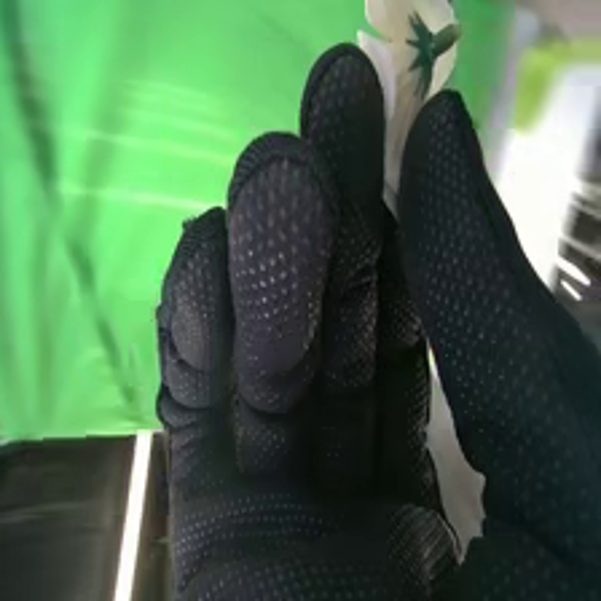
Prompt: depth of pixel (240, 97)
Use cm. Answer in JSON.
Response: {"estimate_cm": 103.7}

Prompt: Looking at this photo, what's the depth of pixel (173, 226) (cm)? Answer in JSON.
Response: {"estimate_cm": 106.3}

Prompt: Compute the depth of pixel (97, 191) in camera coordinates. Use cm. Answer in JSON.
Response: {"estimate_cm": 99.0}

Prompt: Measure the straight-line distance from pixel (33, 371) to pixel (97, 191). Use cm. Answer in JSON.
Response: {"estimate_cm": 48.2}

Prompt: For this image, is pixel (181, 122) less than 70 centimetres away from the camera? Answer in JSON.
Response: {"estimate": false}

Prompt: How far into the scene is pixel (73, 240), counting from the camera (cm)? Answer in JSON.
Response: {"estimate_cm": 101.4}

